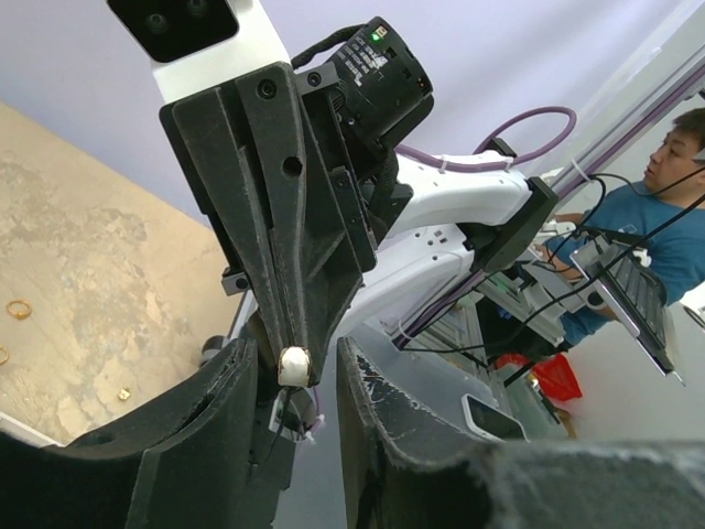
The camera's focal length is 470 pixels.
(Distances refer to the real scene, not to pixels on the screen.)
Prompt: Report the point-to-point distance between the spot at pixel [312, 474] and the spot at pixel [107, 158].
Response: 565 mm

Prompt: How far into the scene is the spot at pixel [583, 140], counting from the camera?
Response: 741 mm

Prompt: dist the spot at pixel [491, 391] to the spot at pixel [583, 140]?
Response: 503 mm

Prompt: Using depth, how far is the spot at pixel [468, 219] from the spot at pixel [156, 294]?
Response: 403 mm

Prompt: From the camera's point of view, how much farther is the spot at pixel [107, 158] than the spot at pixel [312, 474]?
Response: 163 mm

